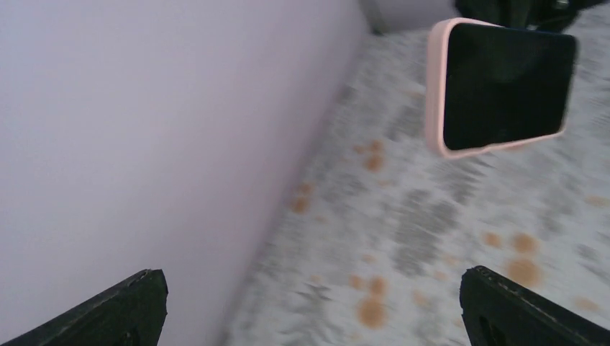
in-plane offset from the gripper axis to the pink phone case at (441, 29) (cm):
right 6.6 and up 7.1
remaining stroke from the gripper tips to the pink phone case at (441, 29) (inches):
4.1
